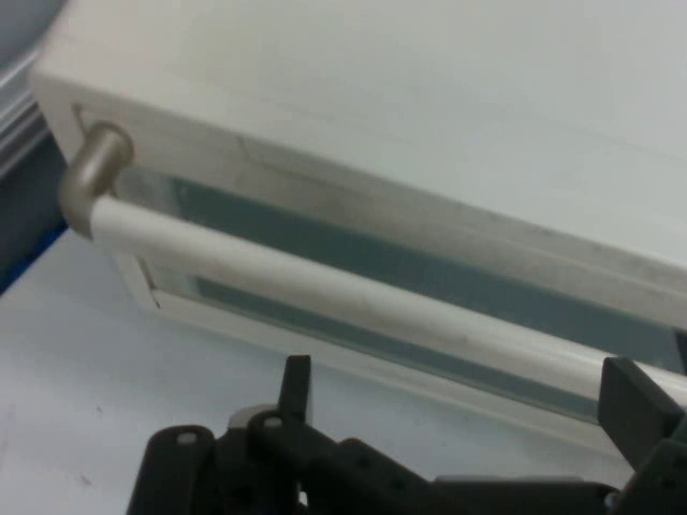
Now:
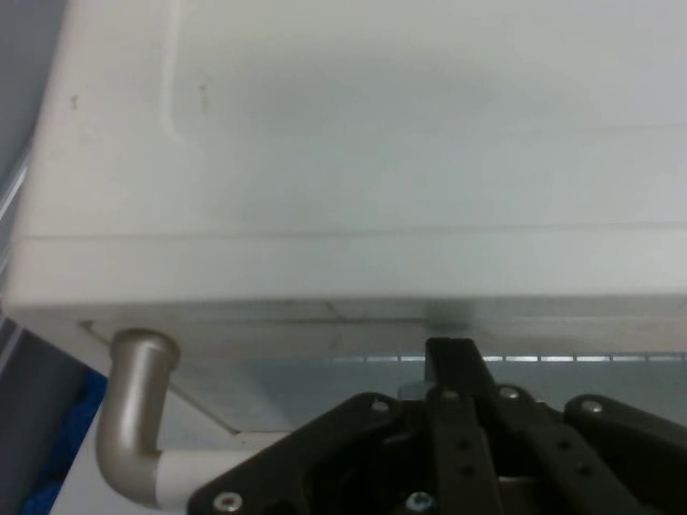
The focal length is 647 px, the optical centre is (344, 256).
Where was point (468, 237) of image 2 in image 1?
[343, 128]
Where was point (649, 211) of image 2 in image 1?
[458, 149]
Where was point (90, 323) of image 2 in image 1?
[81, 109]
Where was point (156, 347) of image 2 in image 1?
[119, 139]
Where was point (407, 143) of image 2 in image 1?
[327, 62]
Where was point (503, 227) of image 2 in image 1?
[367, 130]
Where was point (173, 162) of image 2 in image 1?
[171, 23]
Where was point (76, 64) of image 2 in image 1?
out of view
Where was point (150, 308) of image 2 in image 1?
[125, 106]
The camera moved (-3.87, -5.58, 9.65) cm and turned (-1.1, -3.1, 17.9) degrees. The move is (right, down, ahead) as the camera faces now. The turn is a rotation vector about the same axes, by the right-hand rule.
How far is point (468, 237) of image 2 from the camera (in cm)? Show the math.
Match in image 1: (343, 128)
Lens distortion: small
With the camera's turn undone = (343, 128) rotated by (1.1, 3.1, -17.9) degrees = (336, 116)
Disparity in x = 336 - 468 = -132 px
Pixels from centre = 336 - 344 = -8 px
Depth = (focal length * move right - pixels from centre * move ahead) / disparity = (647 * (-3.87) - (-8) * 9.65) / (-132) = (-2503.89 - (-77.2)) / (-132) = -2426.69 / (-132) = 18.4 cm
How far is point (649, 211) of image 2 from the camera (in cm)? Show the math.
Match in image 1: (458, 149)
Lens distortion: small
With the camera's turn undone = (458, 149) rotated by (1.1, 3.1, -17.9) degrees = (453, 100)
Disparity in x = 453 - 649 = -196 px
Pixels from centre = 453 - 344 = 109 px
Depth = (focal length * move right - pixels from centre * move ahead) / disparity = (647 * (-3.87) - 109 * 9.65) / (-196) = (-2503.89 - 1051.85) / (-196) = -3555.74 / (-196) = 18.1 cm
